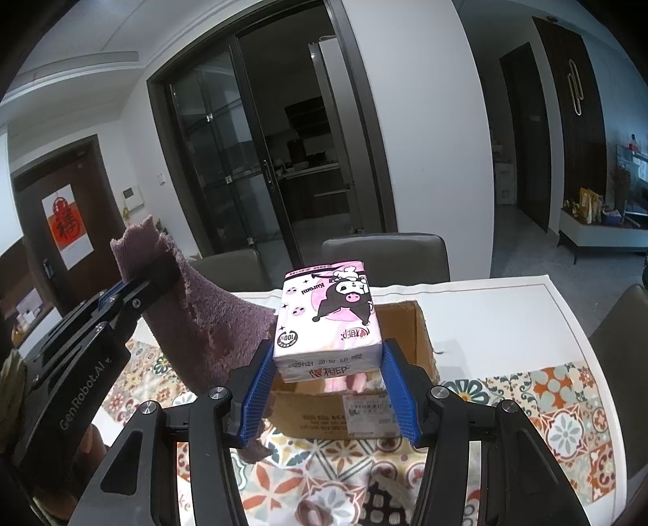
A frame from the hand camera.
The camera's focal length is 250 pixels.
Q: closest to cam between the surface at [362, 468] and the surface at [212, 121]?
A: The surface at [362, 468]
Q: distance the surface at [362, 468] and the surface at [212, 121]
Write numbers in words.
A: One hundred ninety-two centimetres
Q: Please determine how far apart the surface at [422, 327] and the surface at [328, 455] are. Write numbers in words.
A: Twenty-three centimetres
Q: distance the surface at [444, 232] and the surface at [465, 201]
Write numbers in words.
A: Twenty-two centimetres
Q: For this image, determine the depth of the surface at [444, 232]. Write numbers in words.
A: One hundred twenty-nine centimetres
